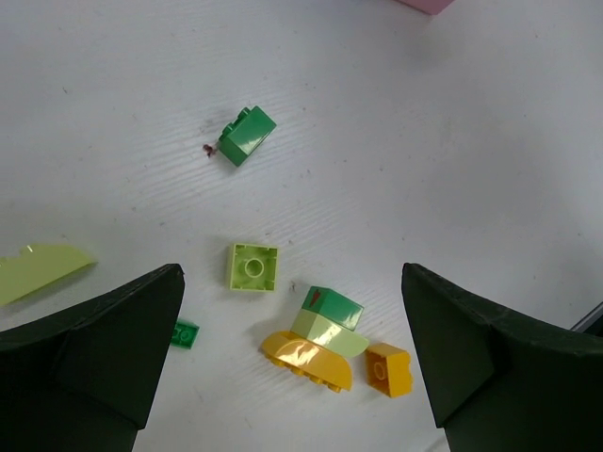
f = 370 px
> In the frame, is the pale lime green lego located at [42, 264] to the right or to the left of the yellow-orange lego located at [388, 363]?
Left.
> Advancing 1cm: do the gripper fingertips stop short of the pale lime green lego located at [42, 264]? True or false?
True.
